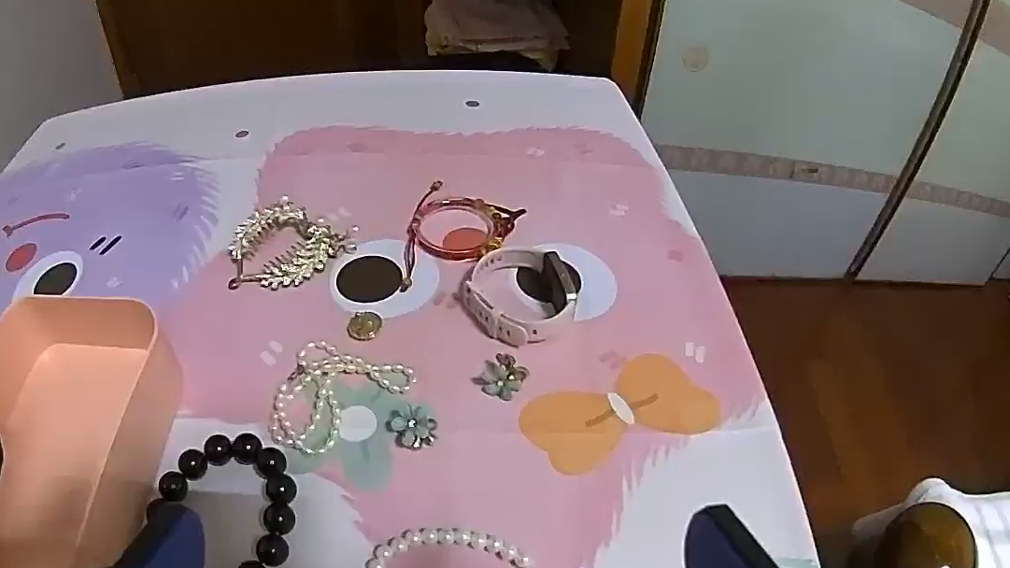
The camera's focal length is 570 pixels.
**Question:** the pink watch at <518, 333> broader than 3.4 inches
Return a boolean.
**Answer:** false

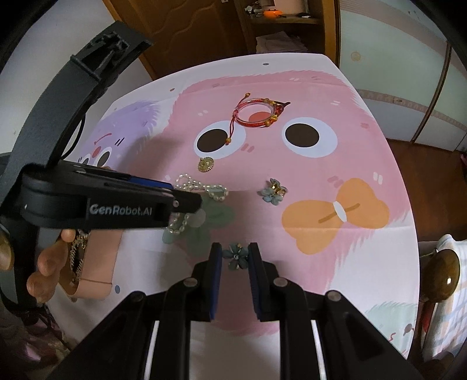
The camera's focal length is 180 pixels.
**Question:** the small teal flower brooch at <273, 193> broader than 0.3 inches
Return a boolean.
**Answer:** true

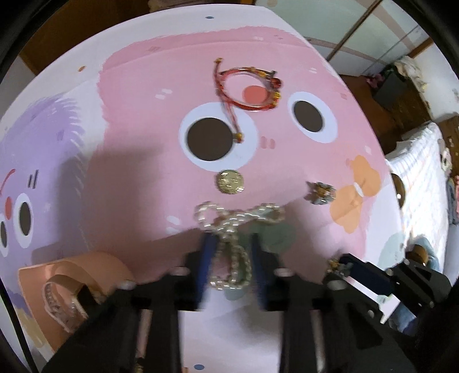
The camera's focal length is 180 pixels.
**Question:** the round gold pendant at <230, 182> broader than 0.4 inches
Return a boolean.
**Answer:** true

